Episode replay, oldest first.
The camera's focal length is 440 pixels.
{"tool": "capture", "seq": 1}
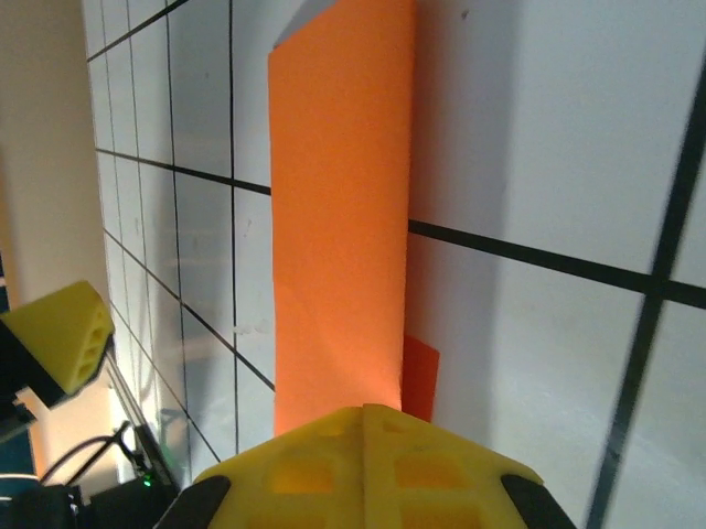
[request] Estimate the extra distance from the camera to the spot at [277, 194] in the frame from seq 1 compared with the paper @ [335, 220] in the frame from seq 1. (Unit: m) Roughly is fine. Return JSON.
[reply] {"result_m": 0.04}
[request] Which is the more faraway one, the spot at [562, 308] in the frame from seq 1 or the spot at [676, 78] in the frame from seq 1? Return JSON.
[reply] {"result": "spot at [562, 308] in the frame from seq 1"}
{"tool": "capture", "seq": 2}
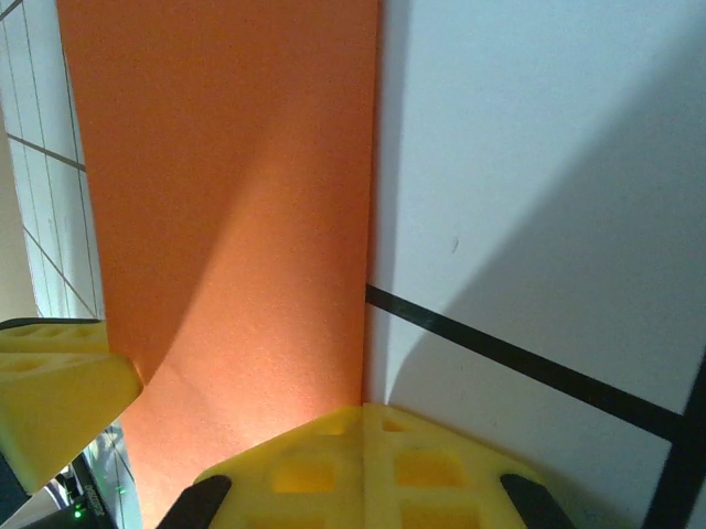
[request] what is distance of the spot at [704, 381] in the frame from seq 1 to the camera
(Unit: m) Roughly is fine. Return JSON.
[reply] {"result_m": 0.08}
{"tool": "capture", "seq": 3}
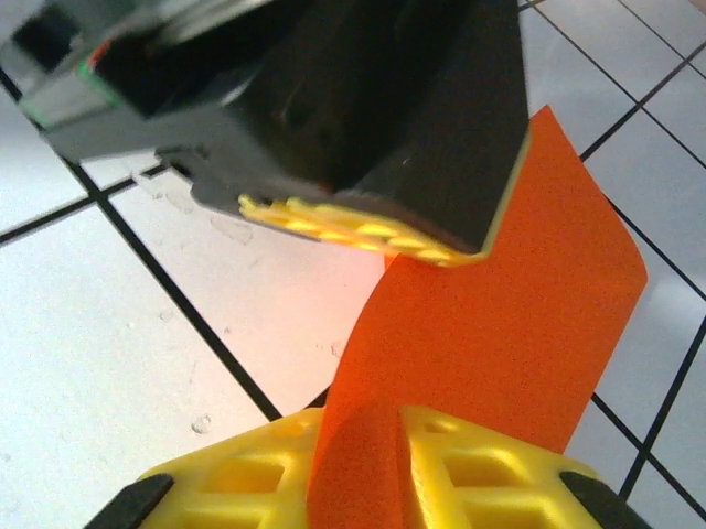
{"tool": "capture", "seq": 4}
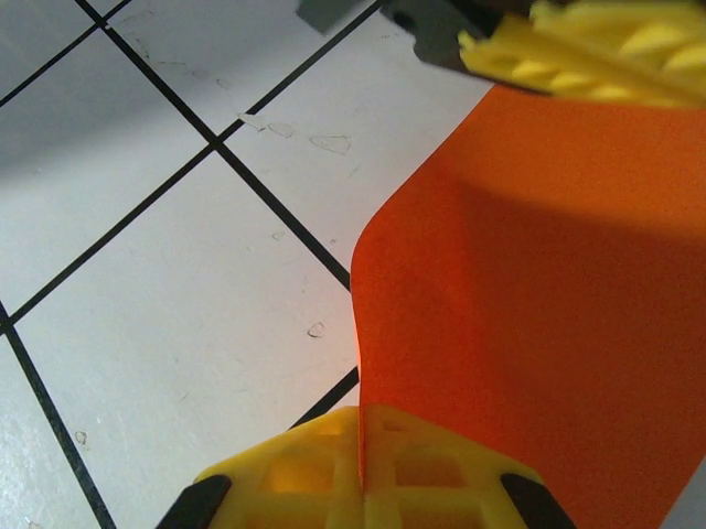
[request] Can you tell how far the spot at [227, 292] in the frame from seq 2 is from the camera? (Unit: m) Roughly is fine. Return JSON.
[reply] {"result_m": 0.11}
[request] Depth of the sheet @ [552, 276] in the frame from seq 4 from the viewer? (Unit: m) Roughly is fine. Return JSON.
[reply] {"result_m": 0.12}
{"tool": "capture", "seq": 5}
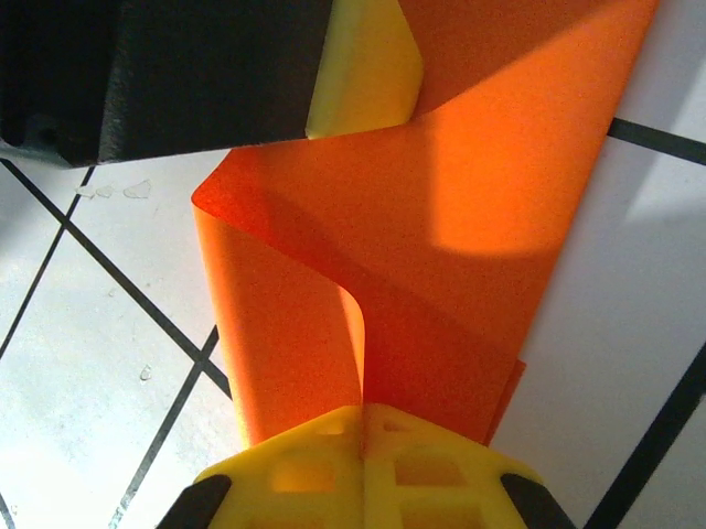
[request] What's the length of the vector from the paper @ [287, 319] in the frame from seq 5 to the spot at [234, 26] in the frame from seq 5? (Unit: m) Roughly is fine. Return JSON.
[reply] {"result_m": 0.07}
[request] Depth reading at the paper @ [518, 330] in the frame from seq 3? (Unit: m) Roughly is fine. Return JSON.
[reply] {"result_m": 0.16}
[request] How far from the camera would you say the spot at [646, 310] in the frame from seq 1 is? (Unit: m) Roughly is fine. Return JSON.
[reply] {"result_m": 0.09}
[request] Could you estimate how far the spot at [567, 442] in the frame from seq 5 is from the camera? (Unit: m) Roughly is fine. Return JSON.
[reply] {"result_m": 0.08}
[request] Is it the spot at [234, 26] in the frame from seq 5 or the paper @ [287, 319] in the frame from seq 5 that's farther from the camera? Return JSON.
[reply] {"result": "paper @ [287, 319] in the frame from seq 5"}
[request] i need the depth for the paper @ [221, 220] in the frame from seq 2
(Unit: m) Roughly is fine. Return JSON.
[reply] {"result_m": 0.11}
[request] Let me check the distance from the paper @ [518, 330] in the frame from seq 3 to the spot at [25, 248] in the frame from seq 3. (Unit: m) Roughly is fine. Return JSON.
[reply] {"result_m": 0.17}
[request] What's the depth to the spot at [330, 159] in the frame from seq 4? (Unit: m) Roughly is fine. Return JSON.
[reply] {"result_m": 0.15}
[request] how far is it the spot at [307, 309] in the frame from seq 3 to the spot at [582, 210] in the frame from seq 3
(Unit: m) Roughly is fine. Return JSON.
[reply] {"result_m": 0.14}
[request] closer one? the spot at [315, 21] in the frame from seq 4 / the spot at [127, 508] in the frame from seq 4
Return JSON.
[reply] {"result": "spot at [127, 508] in the frame from seq 4"}
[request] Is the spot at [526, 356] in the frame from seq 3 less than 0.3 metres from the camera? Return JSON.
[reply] {"result": true}
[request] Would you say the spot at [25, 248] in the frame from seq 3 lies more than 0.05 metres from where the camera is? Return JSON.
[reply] {"result": true}
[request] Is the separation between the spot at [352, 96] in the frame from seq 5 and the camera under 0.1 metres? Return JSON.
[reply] {"result": true}
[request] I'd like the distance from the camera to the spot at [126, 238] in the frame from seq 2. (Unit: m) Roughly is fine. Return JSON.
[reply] {"result_m": 0.14}
